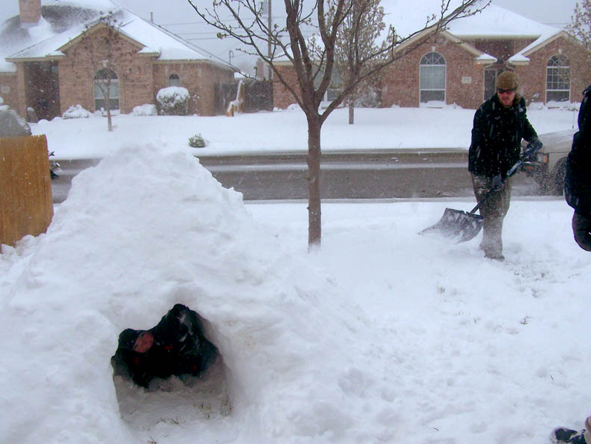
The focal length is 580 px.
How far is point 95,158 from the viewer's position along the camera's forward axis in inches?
779

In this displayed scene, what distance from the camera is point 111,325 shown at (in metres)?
3.08

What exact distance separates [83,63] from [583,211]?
29.1m

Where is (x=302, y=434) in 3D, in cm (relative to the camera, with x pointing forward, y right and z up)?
(287, 3, -105)

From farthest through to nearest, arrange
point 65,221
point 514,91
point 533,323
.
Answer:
1. point 514,91
2. point 533,323
3. point 65,221

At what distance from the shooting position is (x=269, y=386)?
3.14m

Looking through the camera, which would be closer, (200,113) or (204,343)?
(204,343)

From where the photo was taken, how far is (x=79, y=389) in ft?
9.34

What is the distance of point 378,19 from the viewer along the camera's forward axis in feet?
75.4

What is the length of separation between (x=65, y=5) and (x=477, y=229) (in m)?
34.6

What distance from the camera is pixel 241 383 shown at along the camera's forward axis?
11.0 feet

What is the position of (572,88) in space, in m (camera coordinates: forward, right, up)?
(29.66, 14.11, 6.77)

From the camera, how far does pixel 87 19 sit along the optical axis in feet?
107

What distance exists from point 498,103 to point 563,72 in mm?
27332

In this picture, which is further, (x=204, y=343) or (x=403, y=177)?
(x=403, y=177)

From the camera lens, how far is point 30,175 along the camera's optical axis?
817 cm

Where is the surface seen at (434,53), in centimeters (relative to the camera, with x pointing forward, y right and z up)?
(2909, 691, 834)

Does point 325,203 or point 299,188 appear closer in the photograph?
point 325,203

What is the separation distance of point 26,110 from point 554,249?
3007 cm

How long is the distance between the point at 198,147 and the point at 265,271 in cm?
1827

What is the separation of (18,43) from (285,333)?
3386 cm

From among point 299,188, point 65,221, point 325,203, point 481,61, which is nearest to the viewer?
point 65,221

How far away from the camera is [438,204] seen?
28.5 feet
